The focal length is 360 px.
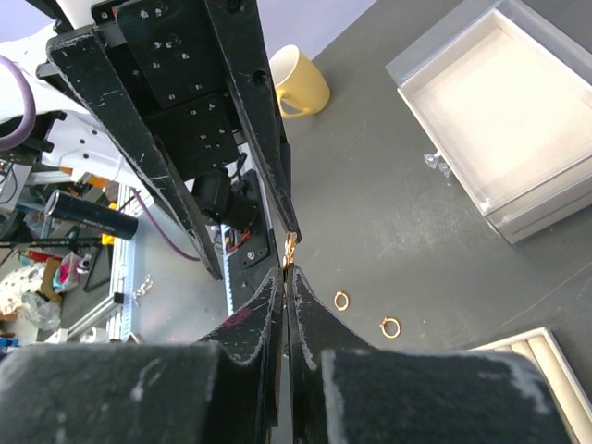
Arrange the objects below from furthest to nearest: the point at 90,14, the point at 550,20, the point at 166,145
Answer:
the point at 550,20
the point at 166,145
the point at 90,14

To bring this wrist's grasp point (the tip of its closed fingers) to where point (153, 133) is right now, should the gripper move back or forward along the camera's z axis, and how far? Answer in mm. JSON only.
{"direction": "forward", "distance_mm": 24}

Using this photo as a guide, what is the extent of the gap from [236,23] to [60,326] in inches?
158.25

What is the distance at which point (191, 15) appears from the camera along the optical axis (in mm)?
160

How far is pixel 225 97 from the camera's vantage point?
19.3 centimetres

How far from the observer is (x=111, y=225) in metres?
0.94

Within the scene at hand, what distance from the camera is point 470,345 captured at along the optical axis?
377 mm

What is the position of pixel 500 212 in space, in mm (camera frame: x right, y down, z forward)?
(183, -11, 321)

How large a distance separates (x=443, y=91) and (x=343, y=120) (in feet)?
0.64

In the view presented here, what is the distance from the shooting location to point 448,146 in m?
0.41

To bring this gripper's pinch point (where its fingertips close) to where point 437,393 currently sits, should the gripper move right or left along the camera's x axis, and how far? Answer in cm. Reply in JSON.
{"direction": "right", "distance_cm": 1.6}

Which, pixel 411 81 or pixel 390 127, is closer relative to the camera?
pixel 411 81

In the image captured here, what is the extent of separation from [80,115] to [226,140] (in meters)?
0.36

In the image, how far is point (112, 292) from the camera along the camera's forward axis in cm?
92.9

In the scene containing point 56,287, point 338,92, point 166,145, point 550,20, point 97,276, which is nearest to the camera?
point 166,145

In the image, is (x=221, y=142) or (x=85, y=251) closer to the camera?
(x=221, y=142)

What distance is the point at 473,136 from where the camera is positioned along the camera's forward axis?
397 mm

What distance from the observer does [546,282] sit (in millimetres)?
350

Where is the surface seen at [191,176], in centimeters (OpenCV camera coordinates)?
(-6.3, -3.0, 22.1)

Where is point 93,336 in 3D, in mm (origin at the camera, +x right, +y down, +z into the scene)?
(-510, 281, 907)

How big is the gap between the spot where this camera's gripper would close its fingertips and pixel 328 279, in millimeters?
383

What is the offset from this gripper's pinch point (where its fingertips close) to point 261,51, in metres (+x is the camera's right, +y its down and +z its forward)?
(-0.012, -0.100, 0.017)

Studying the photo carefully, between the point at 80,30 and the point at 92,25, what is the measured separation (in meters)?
0.01

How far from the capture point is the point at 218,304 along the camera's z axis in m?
0.66

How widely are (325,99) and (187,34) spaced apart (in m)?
0.50

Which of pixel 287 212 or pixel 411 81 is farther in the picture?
pixel 411 81

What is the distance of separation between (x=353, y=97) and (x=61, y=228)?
3903 millimetres
